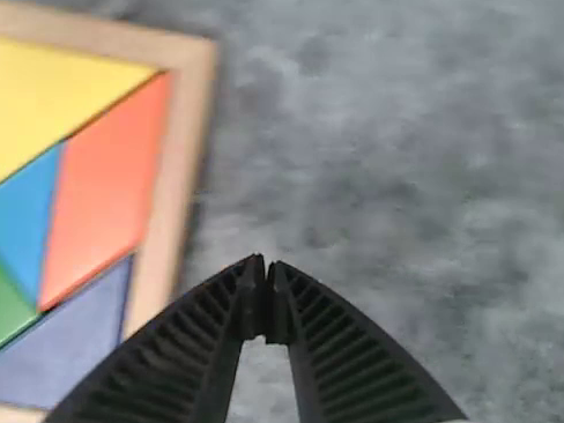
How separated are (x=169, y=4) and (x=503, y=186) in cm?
11.1

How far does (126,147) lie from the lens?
14.6 centimetres

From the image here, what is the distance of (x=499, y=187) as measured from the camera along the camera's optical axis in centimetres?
15.2

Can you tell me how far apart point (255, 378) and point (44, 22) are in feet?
0.39

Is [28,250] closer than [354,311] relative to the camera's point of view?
No

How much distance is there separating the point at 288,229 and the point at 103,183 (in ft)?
0.18

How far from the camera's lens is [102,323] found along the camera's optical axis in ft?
0.50

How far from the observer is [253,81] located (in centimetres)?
15.2

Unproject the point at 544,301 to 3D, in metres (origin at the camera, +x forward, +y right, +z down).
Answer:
(0.154, 0.079, 0.027)

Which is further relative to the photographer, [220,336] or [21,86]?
[21,86]

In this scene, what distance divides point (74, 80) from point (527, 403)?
0.532 feet

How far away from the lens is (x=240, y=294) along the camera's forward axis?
11.6 centimetres

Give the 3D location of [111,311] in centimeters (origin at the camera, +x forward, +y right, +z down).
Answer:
(15.2, -4.8, 2.8)

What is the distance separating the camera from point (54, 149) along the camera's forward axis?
0.15 metres

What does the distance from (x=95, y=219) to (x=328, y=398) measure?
90 millimetres

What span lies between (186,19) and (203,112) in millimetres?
28

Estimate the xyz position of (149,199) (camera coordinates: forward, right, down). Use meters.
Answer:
(0.148, -0.037, -0.003)

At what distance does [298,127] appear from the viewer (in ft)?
0.50

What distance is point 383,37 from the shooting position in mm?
149

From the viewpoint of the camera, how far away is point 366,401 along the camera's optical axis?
0.09 meters

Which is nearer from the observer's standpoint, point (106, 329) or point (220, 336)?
point (220, 336)
